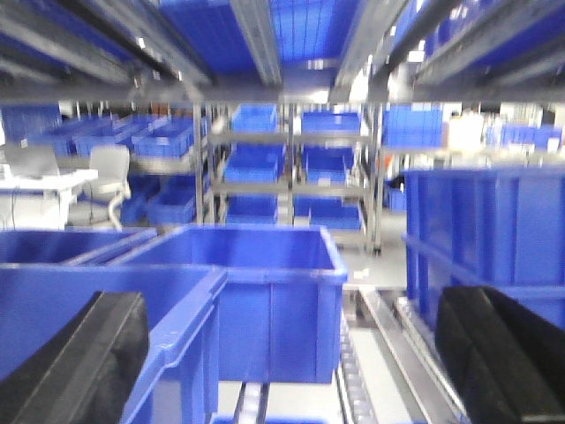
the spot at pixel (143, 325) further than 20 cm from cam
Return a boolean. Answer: false
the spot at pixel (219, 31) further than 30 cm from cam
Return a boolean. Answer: true
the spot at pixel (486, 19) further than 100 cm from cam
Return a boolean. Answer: false
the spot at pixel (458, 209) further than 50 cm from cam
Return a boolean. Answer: true
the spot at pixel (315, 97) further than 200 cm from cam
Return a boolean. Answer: false
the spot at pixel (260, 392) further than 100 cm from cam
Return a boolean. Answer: false
